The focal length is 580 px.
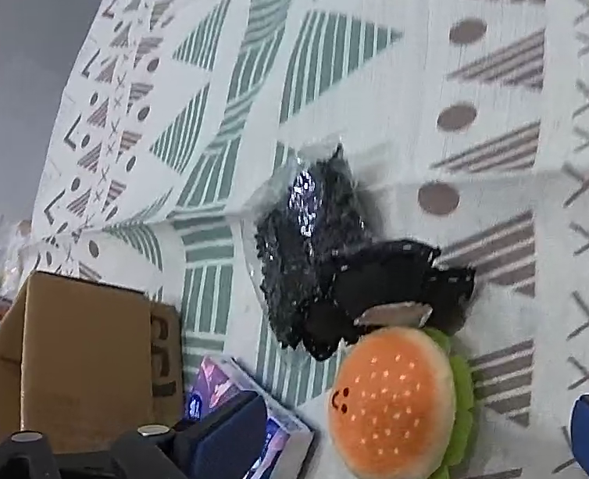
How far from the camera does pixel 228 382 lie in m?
0.26

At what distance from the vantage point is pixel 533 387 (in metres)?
0.18

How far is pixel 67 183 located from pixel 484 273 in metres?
0.48

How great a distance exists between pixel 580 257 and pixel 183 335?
0.23m

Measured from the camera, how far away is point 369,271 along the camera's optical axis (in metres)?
0.18

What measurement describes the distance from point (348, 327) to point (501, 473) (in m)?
0.07

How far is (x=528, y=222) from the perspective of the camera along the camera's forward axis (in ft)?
0.62

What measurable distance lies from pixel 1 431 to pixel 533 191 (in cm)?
37.1

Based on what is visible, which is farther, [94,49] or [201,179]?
[94,49]

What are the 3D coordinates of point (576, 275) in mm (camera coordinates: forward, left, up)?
(173, -91, -11)

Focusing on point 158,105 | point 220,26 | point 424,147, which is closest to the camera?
point 424,147

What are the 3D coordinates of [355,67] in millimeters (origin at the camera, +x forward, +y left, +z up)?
(273, -27, 83)

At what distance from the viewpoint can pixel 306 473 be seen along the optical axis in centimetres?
23.6

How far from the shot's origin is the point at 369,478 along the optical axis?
0.18m

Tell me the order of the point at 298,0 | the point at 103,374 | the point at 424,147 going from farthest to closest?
the point at 298,0 > the point at 103,374 > the point at 424,147

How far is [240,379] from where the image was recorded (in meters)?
0.26

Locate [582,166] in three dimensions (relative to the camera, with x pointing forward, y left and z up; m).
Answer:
(0.171, -0.092, 0.024)

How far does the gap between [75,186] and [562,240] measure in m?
0.48

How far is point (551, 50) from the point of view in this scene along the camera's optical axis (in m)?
0.20

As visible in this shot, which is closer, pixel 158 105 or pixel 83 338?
pixel 83 338

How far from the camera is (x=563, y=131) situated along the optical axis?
0.19 meters

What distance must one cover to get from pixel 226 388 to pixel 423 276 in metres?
0.12

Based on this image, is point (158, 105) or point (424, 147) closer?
point (424, 147)
